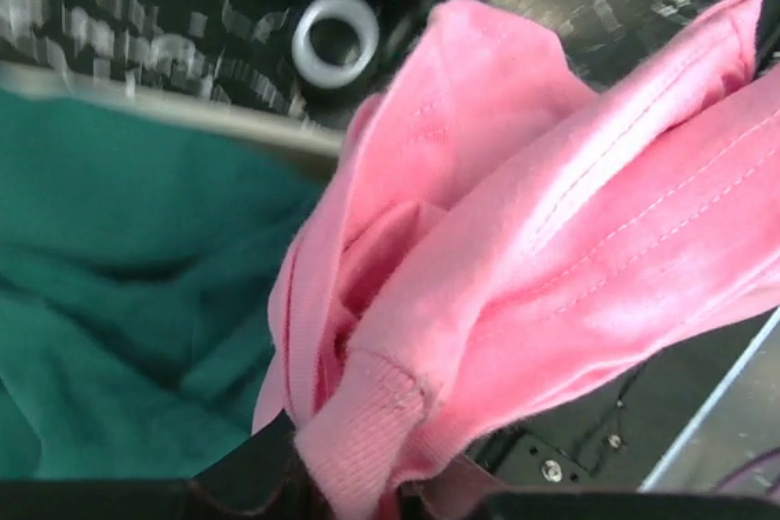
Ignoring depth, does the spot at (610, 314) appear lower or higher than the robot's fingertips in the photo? Higher
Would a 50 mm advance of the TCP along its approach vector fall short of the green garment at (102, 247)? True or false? True
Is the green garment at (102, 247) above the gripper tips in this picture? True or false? True
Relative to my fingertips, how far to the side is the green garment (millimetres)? left: 114
